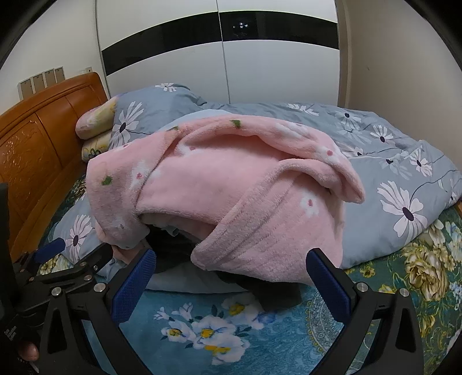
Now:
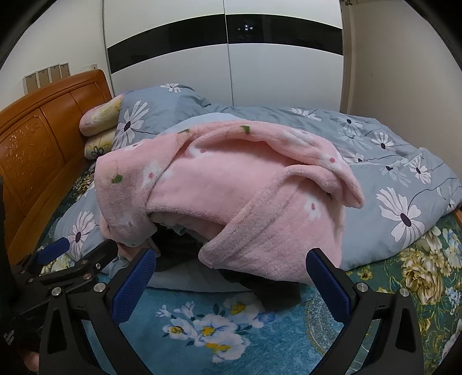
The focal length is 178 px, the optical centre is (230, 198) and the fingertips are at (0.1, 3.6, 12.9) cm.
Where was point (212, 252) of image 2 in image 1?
[204, 254]
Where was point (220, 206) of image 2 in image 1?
[209, 205]
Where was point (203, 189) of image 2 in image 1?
[191, 188]
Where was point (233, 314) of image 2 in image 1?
[232, 315]
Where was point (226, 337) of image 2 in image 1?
[225, 338]
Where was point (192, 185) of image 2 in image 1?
[180, 185]
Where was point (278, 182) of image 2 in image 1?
[271, 177]
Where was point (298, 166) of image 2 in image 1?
[292, 160]
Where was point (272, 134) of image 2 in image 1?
[264, 128]
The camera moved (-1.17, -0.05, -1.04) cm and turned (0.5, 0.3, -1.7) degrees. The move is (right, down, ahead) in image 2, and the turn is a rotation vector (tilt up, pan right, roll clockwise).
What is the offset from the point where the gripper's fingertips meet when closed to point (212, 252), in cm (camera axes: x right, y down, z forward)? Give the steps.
Same point in image 1: (204, 254)
Lens distortion: too large to triangulate
Depth ≈ 19.9 cm
Right of the camera ≈ -2.0 cm
Down from the camera ≈ 6.2 cm
Offset = (right, down, depth) − fingertips = (-2.0, 6.2, 19.9) − (0.1, 3.6, 12.9) = (-2.1, 2.6, 7.0) cm
Between the fingers? no
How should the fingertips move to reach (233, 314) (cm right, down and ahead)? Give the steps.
Same point in image 1: (232, 315)
Lens distortion: too large to triangulate
Depth ≈ 27.5 cm
Right of the camera ≈ 0.6 cm
Down from the camera ≈ 21.1 cm
Offset = (right, down, depth) − fingertips = (0.6, 21.1, 27.5) − (0.1, 3.6, 12.9) = (0.5, 17.5, 14.6) cm
Between the fingers? no
